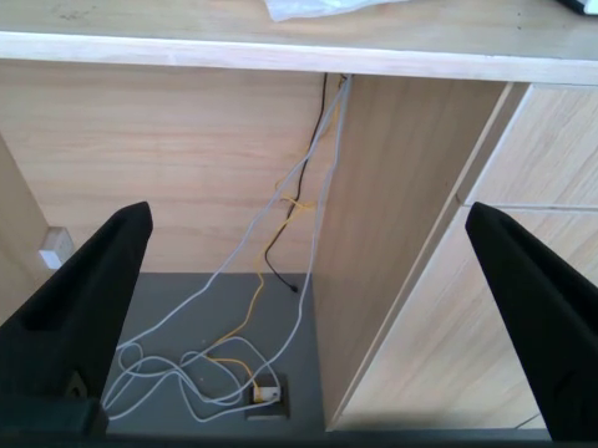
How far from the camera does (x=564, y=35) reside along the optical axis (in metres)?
0.332

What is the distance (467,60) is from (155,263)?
3.674ft

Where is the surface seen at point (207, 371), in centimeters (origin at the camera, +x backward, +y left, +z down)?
(-108.6, 23.9, 39.0)

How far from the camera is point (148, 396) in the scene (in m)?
1.040

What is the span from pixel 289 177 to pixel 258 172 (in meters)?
0.075

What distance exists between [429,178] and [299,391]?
2.601 feet

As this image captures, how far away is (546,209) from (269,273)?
95.3 centimetres

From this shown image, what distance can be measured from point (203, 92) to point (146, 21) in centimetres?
59.8

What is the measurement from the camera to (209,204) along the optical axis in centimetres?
106.6

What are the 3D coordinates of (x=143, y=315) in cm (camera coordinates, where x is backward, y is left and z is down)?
(-116.7, 43.8, 26.1)

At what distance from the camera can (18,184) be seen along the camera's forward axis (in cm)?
94.3

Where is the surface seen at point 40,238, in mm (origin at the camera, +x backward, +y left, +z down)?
(-1033, 652, 37)

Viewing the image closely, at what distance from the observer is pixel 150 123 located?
88.5cm

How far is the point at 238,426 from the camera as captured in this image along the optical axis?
102.0cm

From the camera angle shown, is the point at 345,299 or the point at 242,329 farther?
the point at 242,329

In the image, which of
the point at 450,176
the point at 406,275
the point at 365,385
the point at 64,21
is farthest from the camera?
the point at 365,385

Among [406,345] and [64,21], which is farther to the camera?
[406,345]

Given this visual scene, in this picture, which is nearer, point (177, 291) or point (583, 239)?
point (583, 239)

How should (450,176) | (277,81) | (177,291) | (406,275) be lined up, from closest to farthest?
(450,176)
(406,275)
(277,81)
(177,291)

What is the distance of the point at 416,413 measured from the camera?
0.862m

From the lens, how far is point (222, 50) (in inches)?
9.86

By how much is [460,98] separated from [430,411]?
68.1cm

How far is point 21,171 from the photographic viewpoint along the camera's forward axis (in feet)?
3.129
